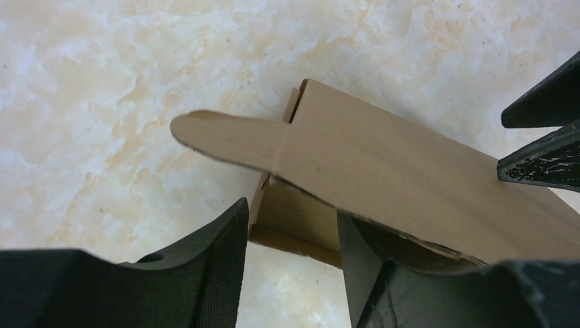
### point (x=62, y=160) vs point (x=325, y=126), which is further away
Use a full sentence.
Of point (x=62, y=160) and point (x=325, y=126), the more distant from the viewpoint is point (x=62, y=160).

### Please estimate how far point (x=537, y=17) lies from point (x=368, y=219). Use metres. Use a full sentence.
The distance of point (x=537, y=17) from point (x=368, y=219) is about 0.327 m.

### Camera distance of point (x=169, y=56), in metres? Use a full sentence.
As far as I can tell, point (x=169, y=56) is 0.228 m from the camera.

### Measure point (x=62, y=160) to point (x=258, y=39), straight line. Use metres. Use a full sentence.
The estimated distance from point (x=258, y=39) to point (x=62, y=160) is 0.171 m.

